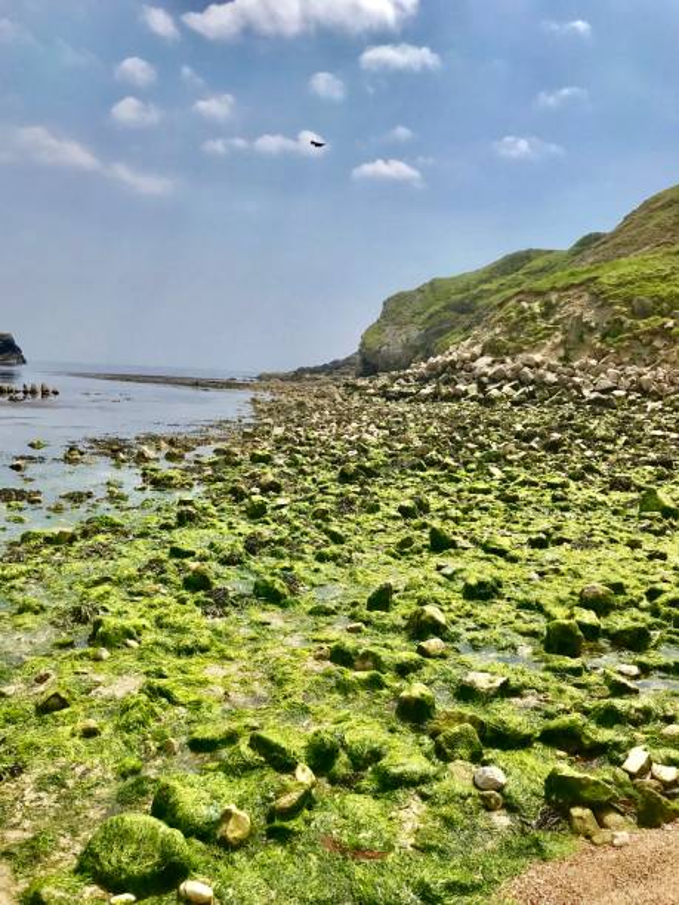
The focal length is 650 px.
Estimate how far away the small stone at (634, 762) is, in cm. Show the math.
Edges: (636, 746), (636, 777)
Physical size ≈ 32.0 cm
Size in the image = 777 - 746 = 31 px
Distance from the camera = focal length * physical size / size in the image = 650 * 32.0 / 31 = 671.0 cm
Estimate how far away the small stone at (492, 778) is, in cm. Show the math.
Edges: (472, 779), (507, 779)
Physical size ≈ 34.7 cm
Size in the image = 507 - 472 = 35 px
Distance from the camera = focal length * physical size / size in the image = 650 * 34.7 / 35 = 644.4 cm
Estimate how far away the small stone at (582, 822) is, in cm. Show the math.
Edges: (585, 807), (585, 838)
Physical size ≈ 28.5 cm
Size in the image = 838 - 807 = 31 px
Distance from the camera = focal length * physical size / size in the image = 650 * 28.5 / 31 = 597.6 cm
